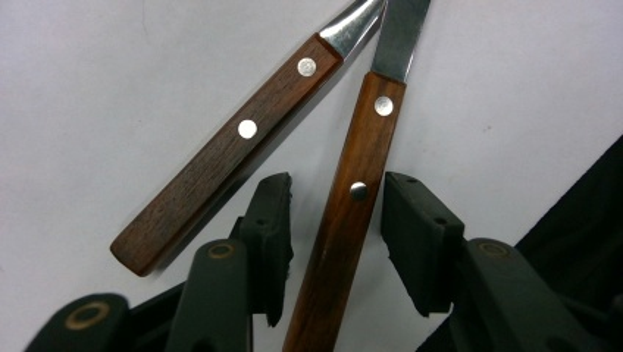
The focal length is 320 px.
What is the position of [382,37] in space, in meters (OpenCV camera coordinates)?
(0.023, -0.044, 0.101)

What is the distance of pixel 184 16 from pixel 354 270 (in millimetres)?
103

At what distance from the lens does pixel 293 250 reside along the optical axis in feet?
0.366

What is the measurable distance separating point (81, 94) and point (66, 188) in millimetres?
33

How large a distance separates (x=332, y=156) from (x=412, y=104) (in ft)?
0.105

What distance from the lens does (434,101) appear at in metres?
0.108

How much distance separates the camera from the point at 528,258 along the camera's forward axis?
0.365 feet

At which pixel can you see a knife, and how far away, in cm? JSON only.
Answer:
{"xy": [346, 213], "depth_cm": 10.2}

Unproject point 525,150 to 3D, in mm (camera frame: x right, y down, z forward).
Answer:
(73, -9, 108)

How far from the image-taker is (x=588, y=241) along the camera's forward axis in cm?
11.0

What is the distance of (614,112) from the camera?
107mm

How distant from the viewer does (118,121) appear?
0.110 meters

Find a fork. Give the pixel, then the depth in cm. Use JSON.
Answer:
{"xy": [227, 157], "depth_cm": 10.3}

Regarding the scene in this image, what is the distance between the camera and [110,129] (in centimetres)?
11.1

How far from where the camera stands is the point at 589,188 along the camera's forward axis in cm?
10.9
